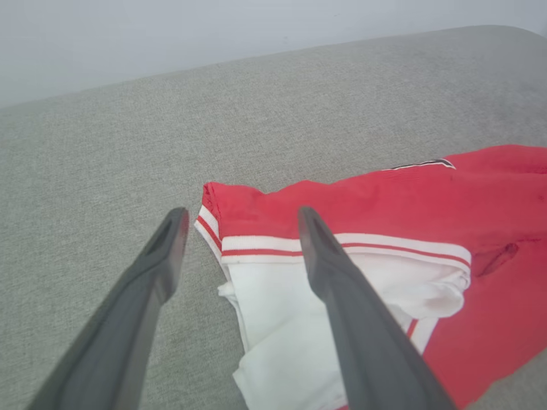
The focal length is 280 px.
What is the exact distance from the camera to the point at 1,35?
362mm

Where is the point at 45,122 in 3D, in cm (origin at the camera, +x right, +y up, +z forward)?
(-25.5, 9.2, 28.6)

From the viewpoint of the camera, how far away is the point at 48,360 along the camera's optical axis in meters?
0.159

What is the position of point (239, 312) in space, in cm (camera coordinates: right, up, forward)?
(-2.1, -6.7, 17.6)

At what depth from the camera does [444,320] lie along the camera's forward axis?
0.610 ft

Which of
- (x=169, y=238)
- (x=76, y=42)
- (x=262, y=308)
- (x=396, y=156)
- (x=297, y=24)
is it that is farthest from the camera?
(x=297, y=24)

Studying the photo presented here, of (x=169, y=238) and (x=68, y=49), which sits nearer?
(x=169, y=238)

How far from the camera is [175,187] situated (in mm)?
237

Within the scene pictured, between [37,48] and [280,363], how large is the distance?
1.833 feet

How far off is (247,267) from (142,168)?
14.3 cm

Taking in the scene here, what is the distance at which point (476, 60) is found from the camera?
0.410 meters

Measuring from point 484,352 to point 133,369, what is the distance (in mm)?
212

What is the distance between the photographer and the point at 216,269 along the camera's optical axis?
0.200 m

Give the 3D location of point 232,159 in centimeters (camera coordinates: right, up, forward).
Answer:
(-3.8, 4.4, 25.8)

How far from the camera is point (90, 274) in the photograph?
0.189 m

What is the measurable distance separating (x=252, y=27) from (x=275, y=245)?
0.481 m

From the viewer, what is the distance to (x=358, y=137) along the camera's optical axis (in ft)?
0.936

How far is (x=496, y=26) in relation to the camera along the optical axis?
0.523 metres

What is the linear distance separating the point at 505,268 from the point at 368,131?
0.164 metres

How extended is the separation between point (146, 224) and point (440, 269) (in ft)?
0.703

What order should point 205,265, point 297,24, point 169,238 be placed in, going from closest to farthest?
1. point 169,238
2. point 205,265
3. point 297,24

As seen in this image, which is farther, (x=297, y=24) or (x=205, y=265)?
(x=297, y=24)

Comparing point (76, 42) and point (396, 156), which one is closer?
point (396, 156)
